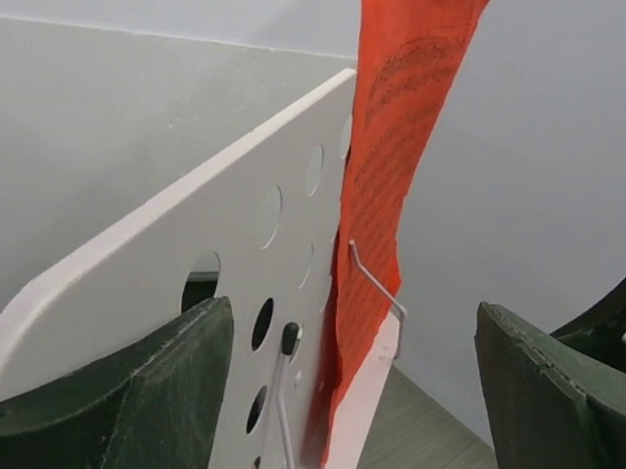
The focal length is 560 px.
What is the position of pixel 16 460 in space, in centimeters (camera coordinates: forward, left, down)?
(5.8, 3.0, 2.3)

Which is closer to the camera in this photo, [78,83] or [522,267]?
[78,83]

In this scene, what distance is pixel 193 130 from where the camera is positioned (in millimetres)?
840

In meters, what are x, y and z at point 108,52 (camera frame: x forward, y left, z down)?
(0.716, 0.251, -0.225)

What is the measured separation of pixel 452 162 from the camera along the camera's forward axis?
1.031 m

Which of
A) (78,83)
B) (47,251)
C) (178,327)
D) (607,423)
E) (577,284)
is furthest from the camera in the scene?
(577,284)

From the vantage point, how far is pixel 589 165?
33.51 inches

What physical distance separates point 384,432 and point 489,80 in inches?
25.68

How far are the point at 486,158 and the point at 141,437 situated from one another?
966 millimetres

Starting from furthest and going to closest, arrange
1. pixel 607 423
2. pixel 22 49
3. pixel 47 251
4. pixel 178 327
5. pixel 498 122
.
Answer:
pixel 498 122 > pixel 47 251 > pixel 22 49 > pixel 178 327 > pixel 607 423

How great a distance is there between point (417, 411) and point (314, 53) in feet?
2.236

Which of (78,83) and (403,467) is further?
(403,467)

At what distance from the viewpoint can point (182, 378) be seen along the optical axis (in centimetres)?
11.0

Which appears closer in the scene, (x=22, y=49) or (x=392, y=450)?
(x=22, y=49)

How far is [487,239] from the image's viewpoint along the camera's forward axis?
39.17 inches

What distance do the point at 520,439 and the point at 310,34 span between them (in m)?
0.879

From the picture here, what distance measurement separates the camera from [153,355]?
10.2cm

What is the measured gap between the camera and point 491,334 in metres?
0.125

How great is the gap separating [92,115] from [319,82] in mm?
377

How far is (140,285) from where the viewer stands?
4.79 inches

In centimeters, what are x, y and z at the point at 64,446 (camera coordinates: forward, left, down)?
(6.8, 2.9, 2.5)

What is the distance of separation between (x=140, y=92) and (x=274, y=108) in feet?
0.734

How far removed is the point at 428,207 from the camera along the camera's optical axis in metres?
1.083
